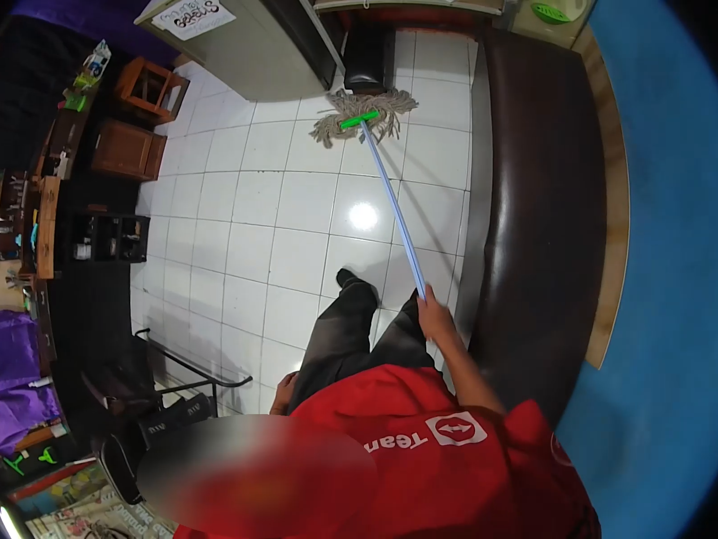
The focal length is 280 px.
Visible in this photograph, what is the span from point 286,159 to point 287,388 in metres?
1.190

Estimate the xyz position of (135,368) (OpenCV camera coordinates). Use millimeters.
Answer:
(-1405, 622, 1229)

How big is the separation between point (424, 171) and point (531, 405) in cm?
111.2

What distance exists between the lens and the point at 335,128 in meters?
1.277

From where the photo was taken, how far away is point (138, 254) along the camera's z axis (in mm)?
1555

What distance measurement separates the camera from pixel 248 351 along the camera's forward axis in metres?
1.468

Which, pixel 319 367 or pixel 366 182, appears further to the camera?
pixel 366 182

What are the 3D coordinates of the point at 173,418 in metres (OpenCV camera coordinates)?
(-0.830, 0.674, 0.902)

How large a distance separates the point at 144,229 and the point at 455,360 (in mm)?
2221

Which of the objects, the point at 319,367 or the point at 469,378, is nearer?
the point at 469,378

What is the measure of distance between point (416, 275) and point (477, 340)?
0.896 ft

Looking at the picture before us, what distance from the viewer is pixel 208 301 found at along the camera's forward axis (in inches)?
60.32

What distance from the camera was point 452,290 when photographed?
1200mm

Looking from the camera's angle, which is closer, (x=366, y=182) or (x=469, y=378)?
(x=469, y=378)

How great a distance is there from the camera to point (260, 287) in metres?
1.426

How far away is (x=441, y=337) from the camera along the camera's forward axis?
486mm

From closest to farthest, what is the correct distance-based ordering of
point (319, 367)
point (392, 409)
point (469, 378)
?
point (392, 409) → point (469, 378) → point (319, 367)

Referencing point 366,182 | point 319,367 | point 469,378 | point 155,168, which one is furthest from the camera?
point 155,168

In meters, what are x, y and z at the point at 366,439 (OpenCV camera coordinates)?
(0.011, 0.201, 0.282)

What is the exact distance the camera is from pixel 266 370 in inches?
56.07

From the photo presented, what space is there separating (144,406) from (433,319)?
1.265 m

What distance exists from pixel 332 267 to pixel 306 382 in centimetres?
83.1

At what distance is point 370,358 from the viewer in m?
0.529
